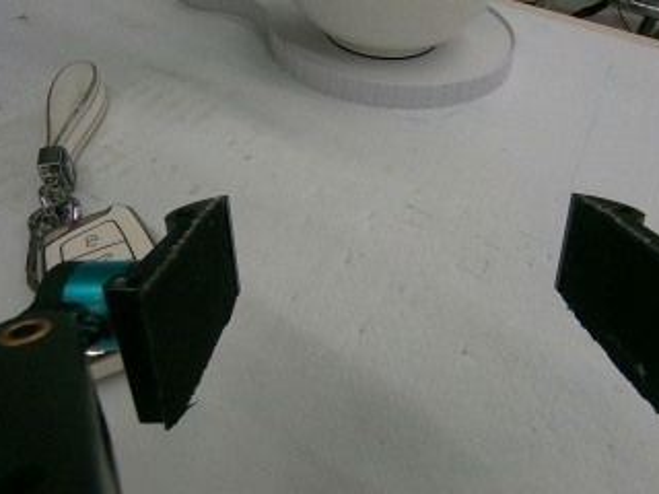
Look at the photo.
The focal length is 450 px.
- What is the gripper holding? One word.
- Nothing
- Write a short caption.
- An open black gripper hovers over a white table with a key fob and a round white object on a base.
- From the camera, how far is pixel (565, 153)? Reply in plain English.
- Pixel (565, 153) lies at roughly 9.2in from the camera.
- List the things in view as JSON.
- ["key fob with strap", "round white object", "white base with a ridged edge", "black gripper jaws", "white tabletop"]
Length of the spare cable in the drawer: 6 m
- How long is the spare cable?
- 6 m
